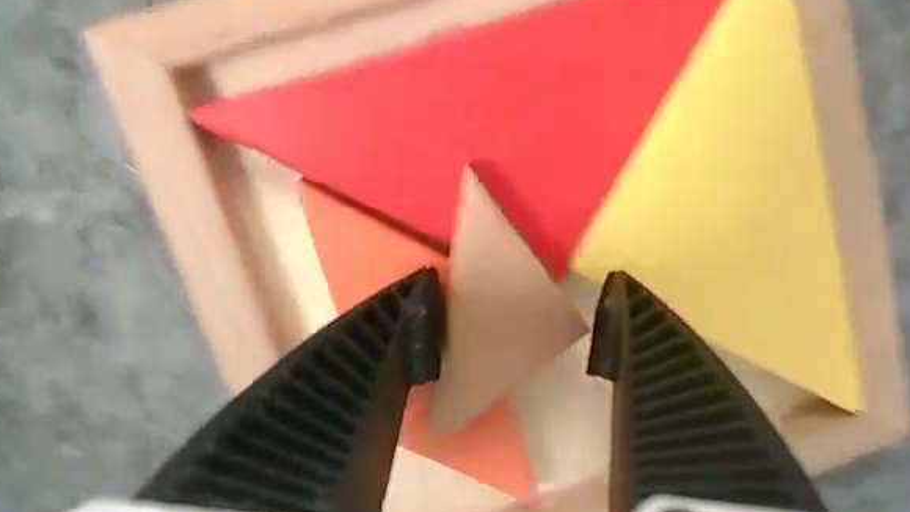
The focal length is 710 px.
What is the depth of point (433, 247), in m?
0.129
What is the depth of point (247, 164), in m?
0.124
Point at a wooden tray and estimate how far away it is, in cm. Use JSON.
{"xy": [319, 16], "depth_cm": 11.7}
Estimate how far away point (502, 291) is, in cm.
12.3
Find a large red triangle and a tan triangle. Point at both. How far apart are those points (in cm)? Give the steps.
Large red triangle: pixel (538, 96), depth ≈ 12.2 cm
Tan triangle: pixel (512, 319), depth ≈ 12.4 cm
Gap across the image ≈ 3.9 cm
Depth gap = 12.4 − 12.2 = 0.2 cm
Distance = √(gap across the image² + depth gap²) = √(3.9² + 0.2²) = 3.9 cm
